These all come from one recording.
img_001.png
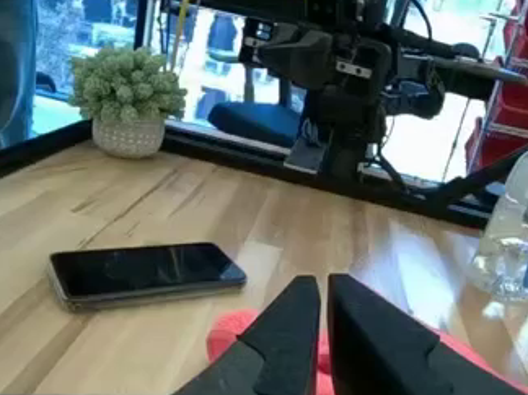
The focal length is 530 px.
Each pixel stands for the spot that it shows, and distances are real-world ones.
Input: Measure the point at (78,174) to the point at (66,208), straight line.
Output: My estimate is 102 millimeters.
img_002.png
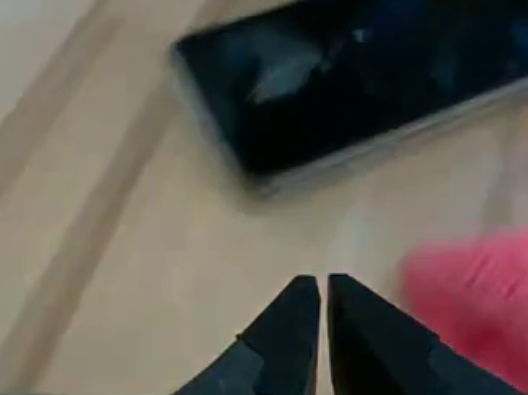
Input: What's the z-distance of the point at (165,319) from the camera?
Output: Depth: 157 millimeters.
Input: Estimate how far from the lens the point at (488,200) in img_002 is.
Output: Maybe 170 millimeters.
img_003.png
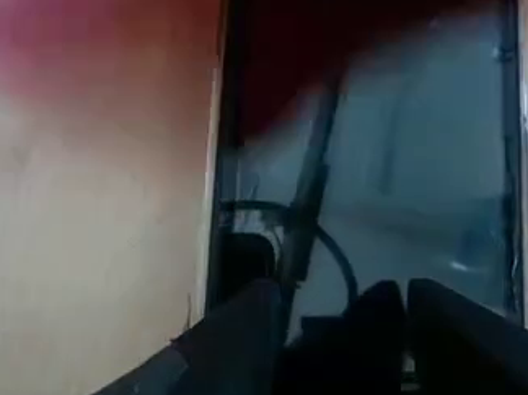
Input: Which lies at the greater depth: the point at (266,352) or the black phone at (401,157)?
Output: Farther: the black phone at (401,157)
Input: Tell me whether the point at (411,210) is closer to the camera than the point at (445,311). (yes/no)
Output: No
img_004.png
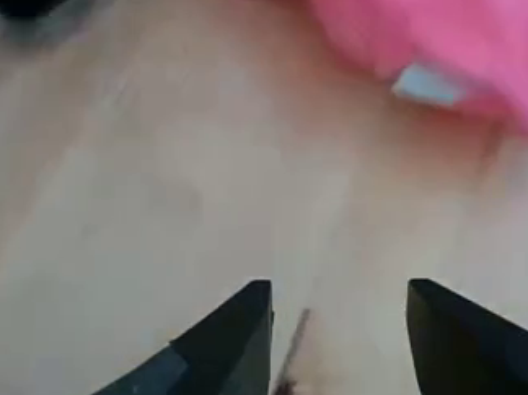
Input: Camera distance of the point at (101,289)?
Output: Roughly 182 millimeters from the viewpoint.
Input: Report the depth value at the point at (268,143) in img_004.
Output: Depth: 211 millimeters.
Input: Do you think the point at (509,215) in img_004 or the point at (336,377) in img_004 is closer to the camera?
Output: That would be the point at (336,377) in img_004.
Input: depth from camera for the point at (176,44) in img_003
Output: I'd estimate 130 millimeters.
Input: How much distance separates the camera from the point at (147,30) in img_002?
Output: 216 millimeters or so.
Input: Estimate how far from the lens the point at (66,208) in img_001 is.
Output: Depth: 535 millimeters.
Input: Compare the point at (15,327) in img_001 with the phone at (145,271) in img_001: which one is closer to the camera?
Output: The point at (15,327) in img_001 is closer.
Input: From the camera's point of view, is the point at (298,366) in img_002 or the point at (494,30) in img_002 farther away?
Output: The point at (494,30) in img_002.
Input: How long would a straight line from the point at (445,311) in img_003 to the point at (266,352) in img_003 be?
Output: About 32 millimeters apart.
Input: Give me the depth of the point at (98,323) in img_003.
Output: Around 124 millimeters.
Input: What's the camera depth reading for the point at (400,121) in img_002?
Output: Roughly 179 millimeters from the viewpoint.
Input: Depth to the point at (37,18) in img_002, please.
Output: The point at (37,18) in img_002 sits about 224 millimeters away.
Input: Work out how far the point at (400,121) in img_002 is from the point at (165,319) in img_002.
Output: Approximately 100 millimeters.
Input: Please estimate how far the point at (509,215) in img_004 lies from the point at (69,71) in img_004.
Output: Roughly 194 millimeters in a straight line.
